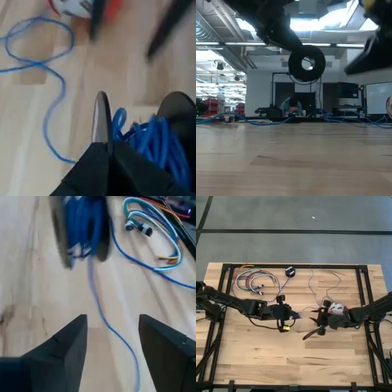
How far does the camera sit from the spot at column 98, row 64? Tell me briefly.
33.2 cm from the camera.

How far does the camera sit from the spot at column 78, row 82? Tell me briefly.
32.4 cm from the camera.

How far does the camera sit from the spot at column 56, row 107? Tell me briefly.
31.2 cm from the camera.

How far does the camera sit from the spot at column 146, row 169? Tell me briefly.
8.2 cm from the camera.

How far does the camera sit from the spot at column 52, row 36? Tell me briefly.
36.8 cm from the camera.

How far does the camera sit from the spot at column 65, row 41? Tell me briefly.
36.0 cm from the camera.

